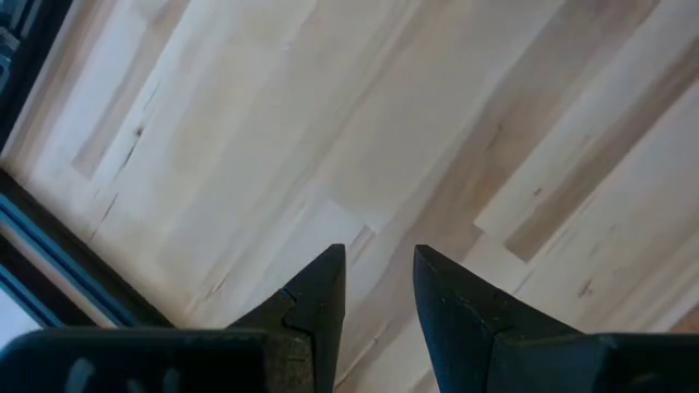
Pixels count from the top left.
<question>Ranking the spot at [548, 145] and the spot at [263, 236] by distance from the camera, which comes out farther?
a. the spot at [548, 145]
b. the spot at [263, 236]</question>
<answer>b.</answer>
<question>distance camera the spot at [122, 286]
a. 19 cm
b. 30 cm</question>
<answer>b.</answer>
<question>Depth order question: does the spot at [579, 262] come after the spot at [158, 57] going away from the camera?
a. Yes
b. No</question>
<answer>b.</answer>
<question>How far into the scene is the spot at [425, 164], counting from the camera?
a. 7 cm
b. 13 cm
c. 24 cm
d. 44 cm</question>
<answer>c.</answer>
<question>How far into the scene is the spot at [362, 227], counting from the camera?
a. 26 cm
b. 52 cm</question>
<answer>a.</answer>
